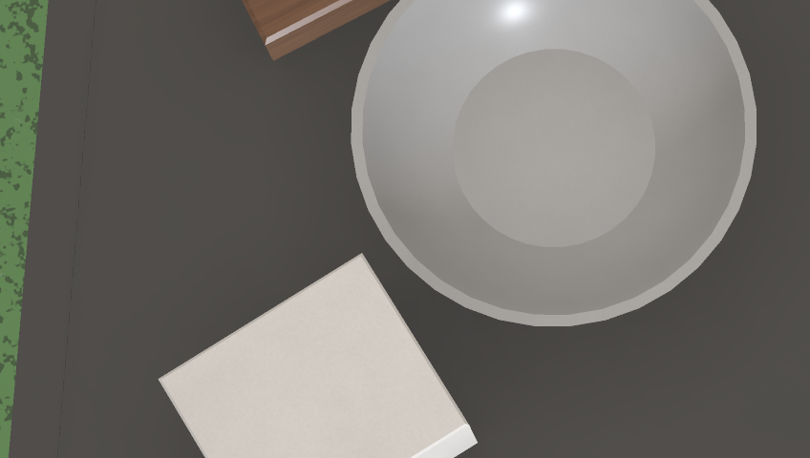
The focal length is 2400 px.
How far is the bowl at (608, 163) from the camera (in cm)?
62.0
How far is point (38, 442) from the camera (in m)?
0.655
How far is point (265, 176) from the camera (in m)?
0.663
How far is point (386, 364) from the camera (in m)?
0.595
